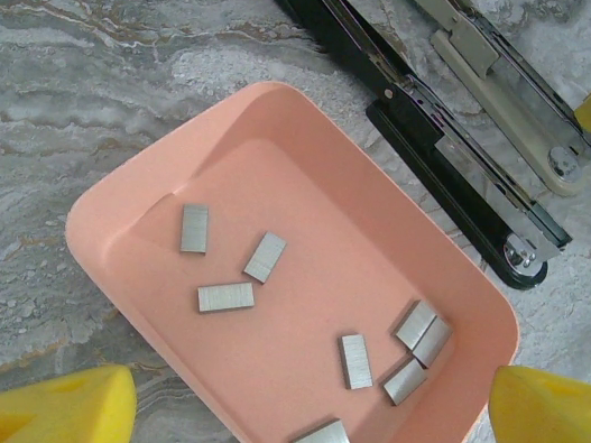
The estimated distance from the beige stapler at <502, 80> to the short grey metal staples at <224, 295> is 24.4 cm.
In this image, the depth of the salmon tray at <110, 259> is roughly 21.0 cm.
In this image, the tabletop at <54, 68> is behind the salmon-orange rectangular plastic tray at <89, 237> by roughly 4.8 cm.
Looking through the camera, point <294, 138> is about 24.4 cm away.
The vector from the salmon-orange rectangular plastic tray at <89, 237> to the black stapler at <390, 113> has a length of 18.7 cm.
